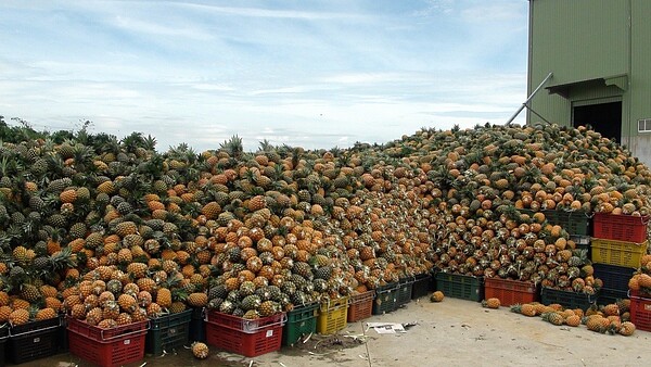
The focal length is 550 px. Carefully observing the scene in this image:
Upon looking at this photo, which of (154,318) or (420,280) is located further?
(420,280)

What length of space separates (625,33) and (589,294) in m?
17.2

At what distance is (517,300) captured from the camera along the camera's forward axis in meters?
8.67

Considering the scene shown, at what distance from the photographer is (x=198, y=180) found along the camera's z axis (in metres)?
8.12

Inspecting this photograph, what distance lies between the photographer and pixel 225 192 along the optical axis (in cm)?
777

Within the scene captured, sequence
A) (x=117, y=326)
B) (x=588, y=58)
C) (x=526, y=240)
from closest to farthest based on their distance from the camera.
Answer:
(x=117, y=326), (x=526, y=240), (x=588, y=58)

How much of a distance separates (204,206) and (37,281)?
223cm

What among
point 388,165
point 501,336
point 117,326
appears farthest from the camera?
point 388,165

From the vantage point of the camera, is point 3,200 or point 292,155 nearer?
point 3,200

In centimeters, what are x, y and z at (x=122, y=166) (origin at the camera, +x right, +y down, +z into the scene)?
(-281, -23, 762)

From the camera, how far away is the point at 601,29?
72.9 ft

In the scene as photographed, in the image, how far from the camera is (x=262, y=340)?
613cm

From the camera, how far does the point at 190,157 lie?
8648 mm

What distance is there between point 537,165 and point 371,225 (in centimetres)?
366

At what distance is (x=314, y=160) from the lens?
380 inches

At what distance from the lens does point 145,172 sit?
24.8 ft

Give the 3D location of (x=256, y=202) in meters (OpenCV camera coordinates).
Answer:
(-0.91, 0.25, 7.28)

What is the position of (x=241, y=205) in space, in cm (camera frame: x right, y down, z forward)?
(-113, 30, 743)

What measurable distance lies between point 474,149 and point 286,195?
5.14 m

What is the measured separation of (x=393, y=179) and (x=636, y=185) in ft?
15.8

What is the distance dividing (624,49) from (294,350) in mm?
20661

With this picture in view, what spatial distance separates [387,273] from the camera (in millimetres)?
8117

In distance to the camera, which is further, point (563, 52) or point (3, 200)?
point (563, 52)
